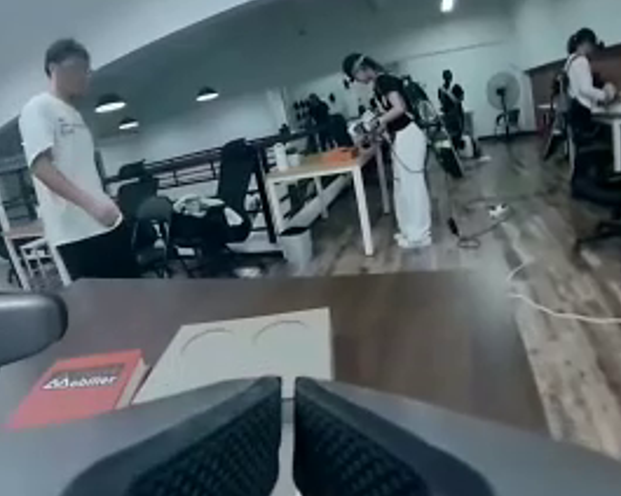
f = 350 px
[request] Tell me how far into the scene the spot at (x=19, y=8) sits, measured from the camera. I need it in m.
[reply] around 2.643 m
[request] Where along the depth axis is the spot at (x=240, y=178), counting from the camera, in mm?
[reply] around 2574 mm
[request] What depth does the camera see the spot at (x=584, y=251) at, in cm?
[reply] around 187.2 cm
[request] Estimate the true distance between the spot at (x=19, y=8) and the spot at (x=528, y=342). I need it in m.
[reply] around 5.249 m
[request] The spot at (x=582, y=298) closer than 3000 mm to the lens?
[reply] yes
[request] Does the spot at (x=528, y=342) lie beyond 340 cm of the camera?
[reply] no
